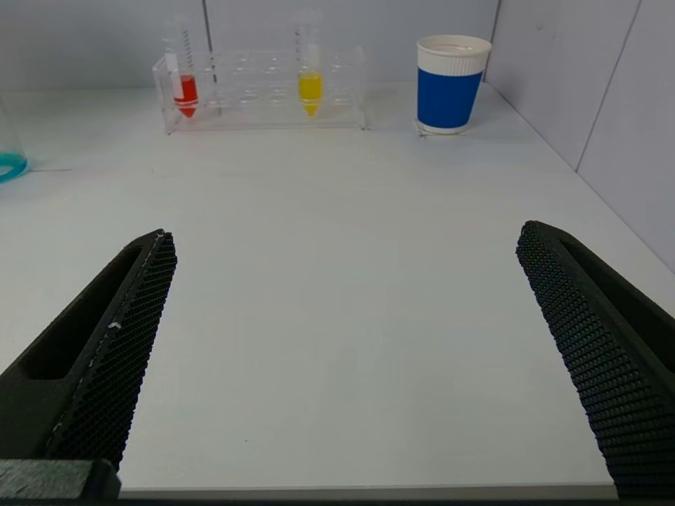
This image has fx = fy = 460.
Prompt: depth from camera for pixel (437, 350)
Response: Maybe 0.280 metres.

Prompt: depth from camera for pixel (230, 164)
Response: Maybe 0.473 metres.

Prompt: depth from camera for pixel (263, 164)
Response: Maybe 0.471 metres.

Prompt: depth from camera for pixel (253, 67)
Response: Maybe 0.660 metres.

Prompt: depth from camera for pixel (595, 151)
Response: Maybe 0.437 metres.

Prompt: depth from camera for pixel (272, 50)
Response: Maybe 0.642 metres.

